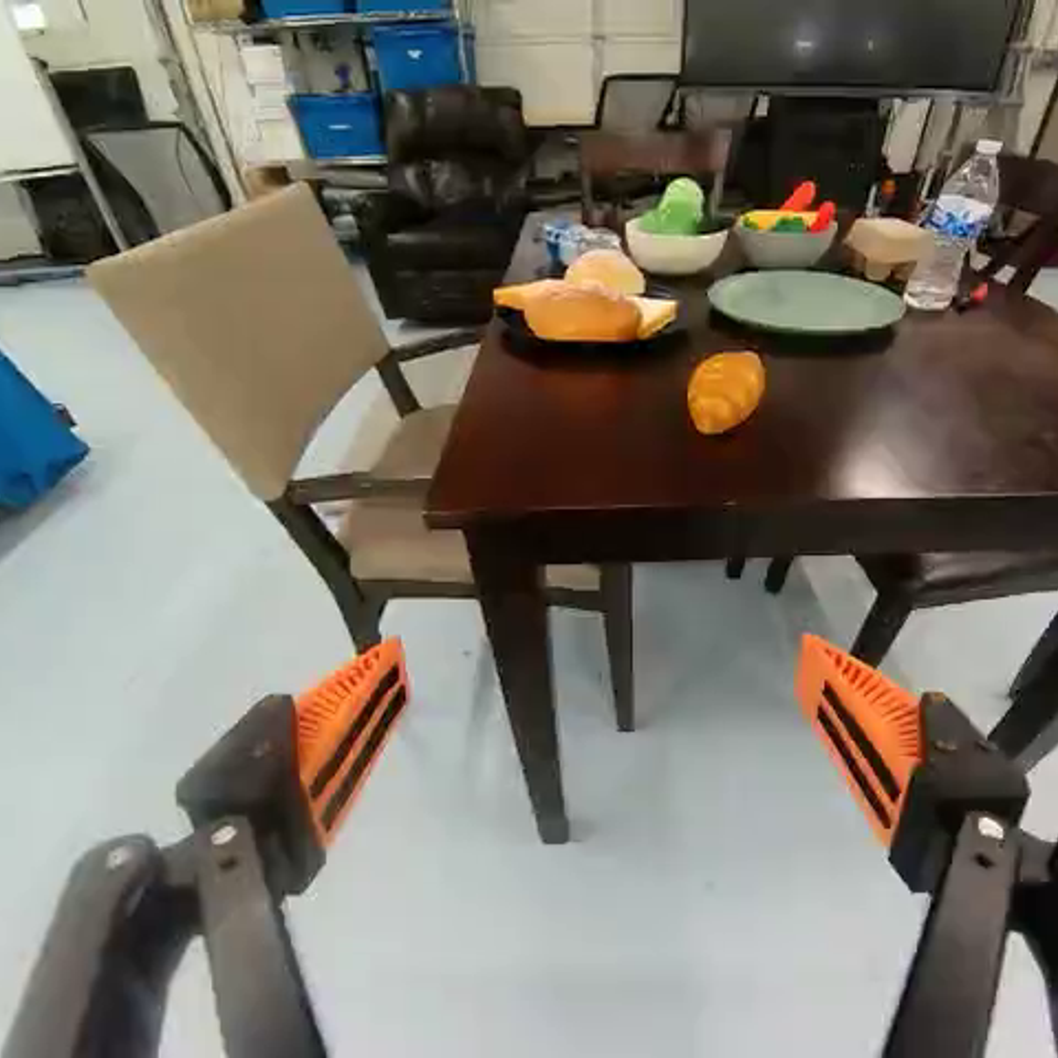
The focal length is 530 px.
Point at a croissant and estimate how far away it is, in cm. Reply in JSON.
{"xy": [726, 384], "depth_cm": 45.7}
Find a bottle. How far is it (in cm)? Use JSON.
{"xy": [962, 210], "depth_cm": 64.5}
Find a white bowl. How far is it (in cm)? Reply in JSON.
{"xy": [662, 254], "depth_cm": 80.7}
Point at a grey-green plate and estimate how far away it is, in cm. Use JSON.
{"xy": [794, 303], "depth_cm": 73.0}
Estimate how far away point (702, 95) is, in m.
3.257
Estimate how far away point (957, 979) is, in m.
0.082
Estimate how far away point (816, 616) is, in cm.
119.4
